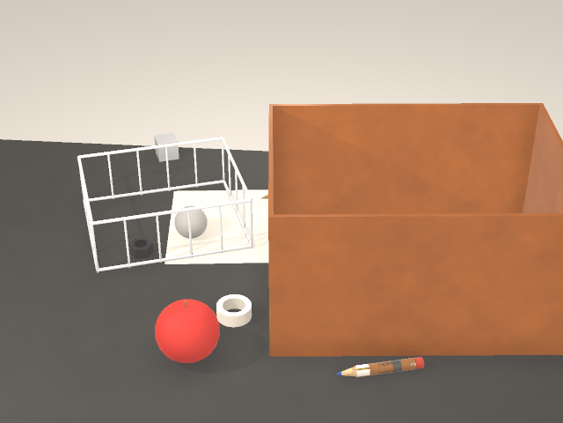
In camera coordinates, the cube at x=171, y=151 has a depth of one hundred seventy centimetres.
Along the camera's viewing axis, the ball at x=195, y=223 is one hundred forty-seven centimetres out.
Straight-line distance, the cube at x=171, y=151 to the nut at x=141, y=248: thirty centimetres.
